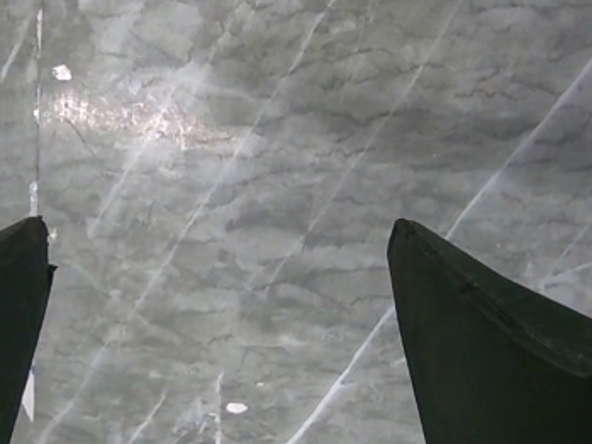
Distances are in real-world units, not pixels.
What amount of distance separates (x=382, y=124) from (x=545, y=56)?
5.2cm

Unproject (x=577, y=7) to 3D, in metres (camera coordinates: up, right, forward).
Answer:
(0.062, 0.081, 0.194)

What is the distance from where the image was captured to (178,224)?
9.28 inches

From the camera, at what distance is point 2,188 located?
237mm

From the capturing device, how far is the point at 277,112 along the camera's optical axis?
21.5 cm

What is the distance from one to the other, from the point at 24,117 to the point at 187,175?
6.1 cm

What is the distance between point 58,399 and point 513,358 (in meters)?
0.233

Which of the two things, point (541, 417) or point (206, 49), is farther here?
point (206, 49)

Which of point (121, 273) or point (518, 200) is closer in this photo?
point (518, 200)

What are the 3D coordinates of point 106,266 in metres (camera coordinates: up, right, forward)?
(-0.017, -0.071, 0.246)

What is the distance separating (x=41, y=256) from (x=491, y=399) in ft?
0.318

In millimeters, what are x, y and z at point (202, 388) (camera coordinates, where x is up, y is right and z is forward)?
(-64, -37, 264)

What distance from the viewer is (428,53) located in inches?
8.00

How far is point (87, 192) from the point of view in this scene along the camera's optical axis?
234 millimetres

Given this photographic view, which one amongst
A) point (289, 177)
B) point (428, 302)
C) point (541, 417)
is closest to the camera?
point (541, 417)

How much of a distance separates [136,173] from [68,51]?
0.156 ft

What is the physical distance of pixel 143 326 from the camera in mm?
255

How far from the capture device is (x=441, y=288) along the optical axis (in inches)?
4.48

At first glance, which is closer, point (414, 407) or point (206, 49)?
point (206, 49)

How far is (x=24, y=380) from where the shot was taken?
0.432ft

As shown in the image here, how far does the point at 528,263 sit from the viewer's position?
22.9 centimetres

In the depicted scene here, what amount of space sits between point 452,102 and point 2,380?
0.150m

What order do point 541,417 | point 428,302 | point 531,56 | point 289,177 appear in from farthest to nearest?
1. point 289,177
2. point 531,56
3. point 428,302
4. point 541,417
